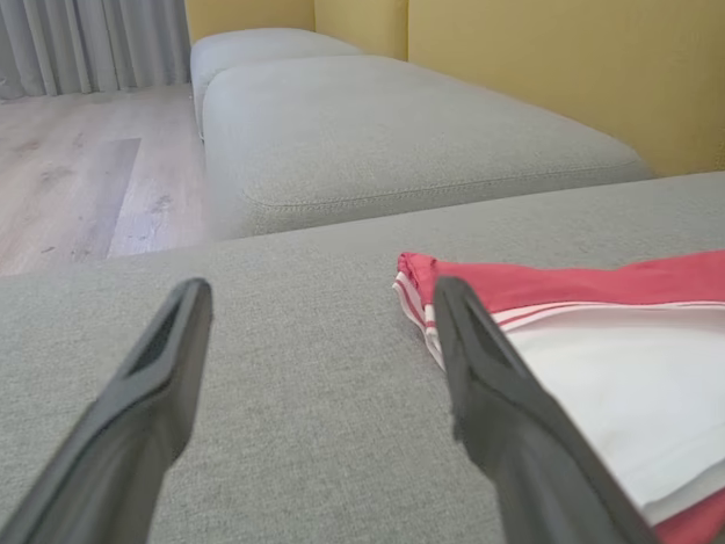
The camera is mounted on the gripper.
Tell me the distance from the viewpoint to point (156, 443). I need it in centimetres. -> 7.5 cm.
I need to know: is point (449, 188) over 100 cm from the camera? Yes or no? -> No.
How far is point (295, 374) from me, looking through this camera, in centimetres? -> 27.5 cm.
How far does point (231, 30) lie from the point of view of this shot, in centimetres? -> 259.2 cm.
